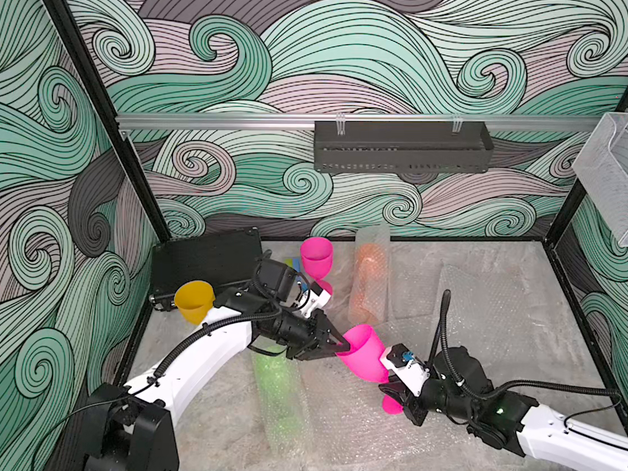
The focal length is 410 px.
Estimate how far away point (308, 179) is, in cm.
112.9
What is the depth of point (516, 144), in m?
1.040
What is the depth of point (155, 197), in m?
1.162
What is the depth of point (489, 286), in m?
1.118
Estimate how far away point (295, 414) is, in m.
0.796
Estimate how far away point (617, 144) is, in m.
0.938
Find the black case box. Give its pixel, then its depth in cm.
(232, 258), 120.4 cm
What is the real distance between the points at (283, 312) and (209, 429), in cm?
36.5
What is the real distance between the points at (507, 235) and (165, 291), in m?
1.016
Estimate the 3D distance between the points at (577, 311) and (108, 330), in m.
1.231
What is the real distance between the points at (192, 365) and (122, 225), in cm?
70.5
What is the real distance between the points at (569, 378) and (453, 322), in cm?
29.1
